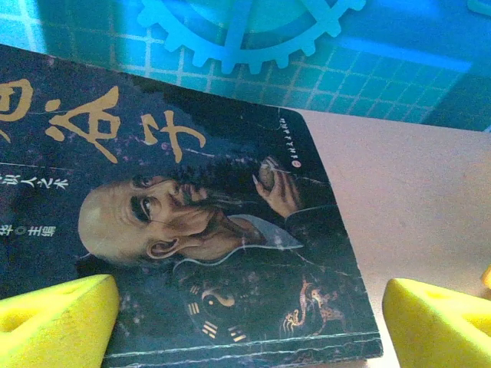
Forward gap along the gripper's axis between gripper tips and the dark portrait book at (215, 222)? In meters, please. Reply in plain English.
0.042 metres in the pointing direction.

Relative to my gripper, is the dark portrait book at (215, 222) on the left or the right? Reply in plain English.
Going by the photo, left.

